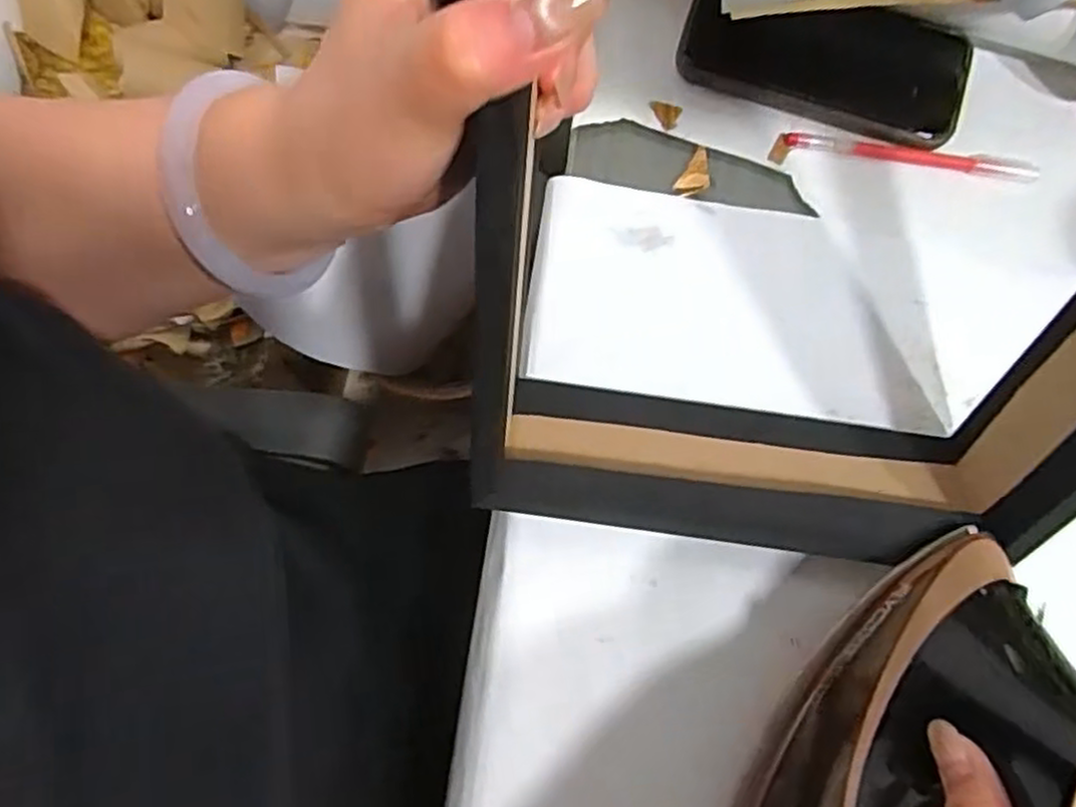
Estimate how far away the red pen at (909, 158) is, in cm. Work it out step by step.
Opposite edges: (779, 140), (1038, 172)
Actual size across the view ≈ 15.0 cm
Size in the image = √((1038 - 779)² + (172 - 140)²) = 261 px
Focal length ≈ 750 px
Distance from the camera = focal length × actual size / size in the image = 750 × 15.0 / 261 = 43.1 cm
